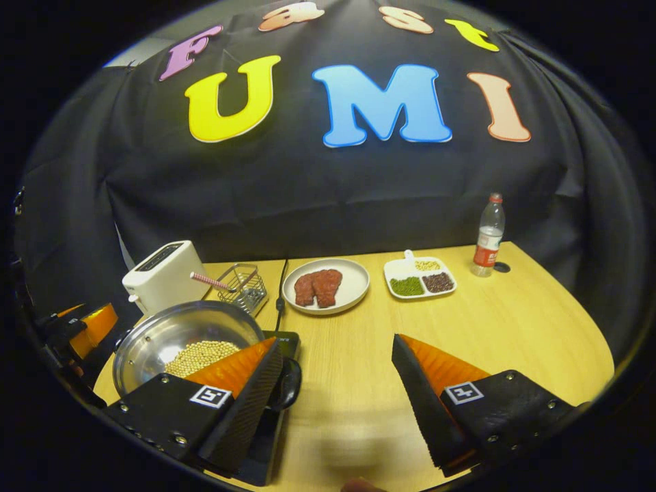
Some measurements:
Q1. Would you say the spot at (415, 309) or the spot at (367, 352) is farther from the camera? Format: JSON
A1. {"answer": "spot at (415, 309)"}

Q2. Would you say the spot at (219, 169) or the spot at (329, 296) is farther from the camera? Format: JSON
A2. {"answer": "spot at (219, 169)"}

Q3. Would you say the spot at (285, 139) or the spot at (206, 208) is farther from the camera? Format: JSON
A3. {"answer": "spot at (206, 208)"}

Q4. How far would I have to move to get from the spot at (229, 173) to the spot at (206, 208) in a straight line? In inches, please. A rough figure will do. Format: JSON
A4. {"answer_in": 6}

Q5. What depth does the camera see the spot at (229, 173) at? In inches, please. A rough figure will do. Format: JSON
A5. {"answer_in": 23}

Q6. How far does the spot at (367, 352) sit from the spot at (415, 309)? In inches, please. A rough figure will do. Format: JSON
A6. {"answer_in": 6}

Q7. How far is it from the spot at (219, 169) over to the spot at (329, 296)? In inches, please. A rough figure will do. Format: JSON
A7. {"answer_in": 20}

